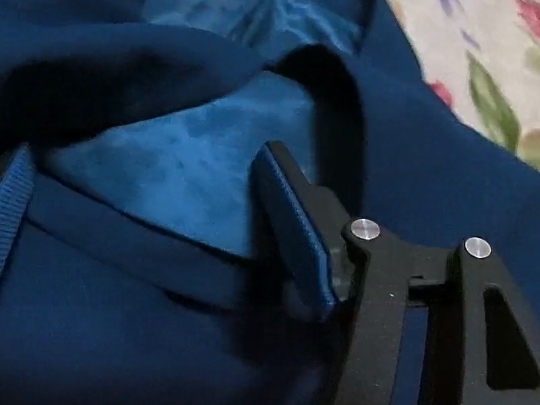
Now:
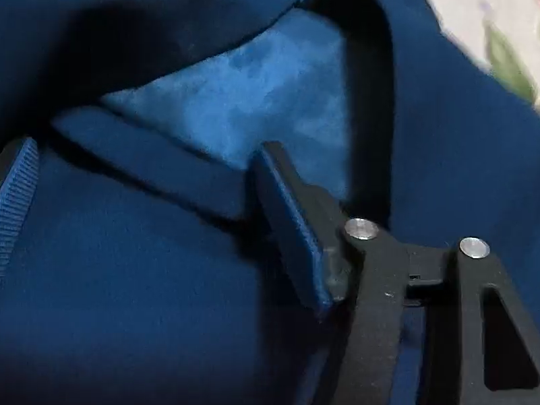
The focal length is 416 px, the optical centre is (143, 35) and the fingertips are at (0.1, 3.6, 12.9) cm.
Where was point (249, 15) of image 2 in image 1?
[212, 78]
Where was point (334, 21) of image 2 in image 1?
[303, 85]
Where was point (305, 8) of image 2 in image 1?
[273, 71]
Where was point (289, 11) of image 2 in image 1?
[256, 75]
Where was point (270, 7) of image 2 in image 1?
[235, 71]
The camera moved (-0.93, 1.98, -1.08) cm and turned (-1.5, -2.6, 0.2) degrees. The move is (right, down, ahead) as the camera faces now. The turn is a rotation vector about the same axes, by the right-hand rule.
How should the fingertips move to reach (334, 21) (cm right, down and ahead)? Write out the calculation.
In image 1: (303, 85)
Lens distortion: too large to triangulate
Estimated depth ≈ 14.5 cm
Right of the camera ≈ 7.2 cm
Down from the camera ≈ -0.6 cm
Offset = (right, down, depth) − fingertips = (7.2, -0.6, 14.5) − (0.1, 3.6, 12.9) = (7.1, -4.2, 1.6) cm
Between the fingers? no
